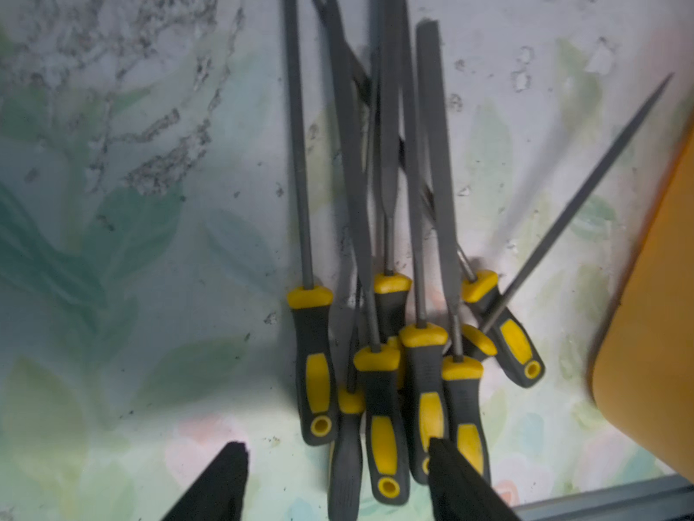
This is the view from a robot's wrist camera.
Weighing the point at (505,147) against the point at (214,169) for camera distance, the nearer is the point at (214,169).
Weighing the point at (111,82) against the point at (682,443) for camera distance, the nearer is the point at (111,82).
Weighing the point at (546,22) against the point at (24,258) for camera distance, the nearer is the point at (24,258).
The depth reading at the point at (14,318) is 8.8 centimeters.
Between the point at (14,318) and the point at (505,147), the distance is 18.6 centimeters.
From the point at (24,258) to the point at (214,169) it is 6.2 centimeters.
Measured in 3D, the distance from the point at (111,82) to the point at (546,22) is 15.5 centimeters.
